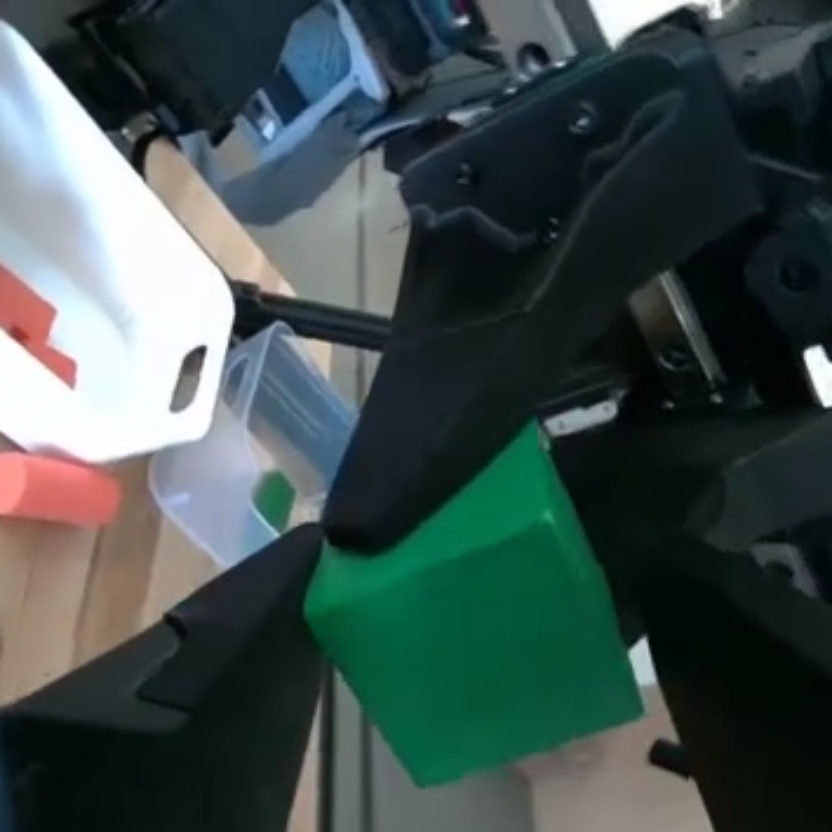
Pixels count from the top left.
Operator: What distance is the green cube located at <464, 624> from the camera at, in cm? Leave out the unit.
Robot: 9.1
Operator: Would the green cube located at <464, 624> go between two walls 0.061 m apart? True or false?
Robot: true
